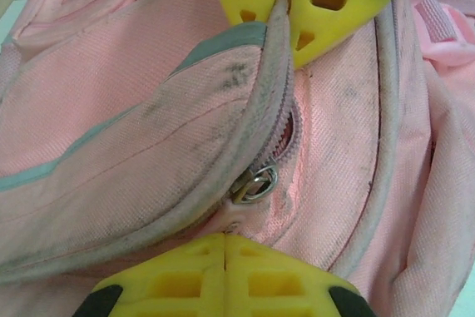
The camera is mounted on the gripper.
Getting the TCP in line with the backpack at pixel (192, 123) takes 0.01 m to the left and 0.03 m up.
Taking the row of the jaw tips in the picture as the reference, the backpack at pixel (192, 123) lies above it.
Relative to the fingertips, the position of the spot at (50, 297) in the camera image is lower.
